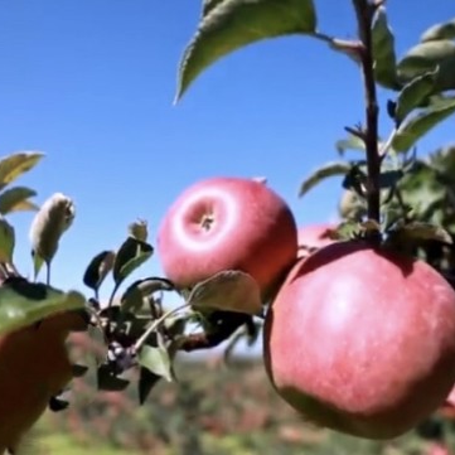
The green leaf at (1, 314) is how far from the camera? About 52.8 cm.
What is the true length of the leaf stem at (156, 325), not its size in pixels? Looks like 3.0 cm.
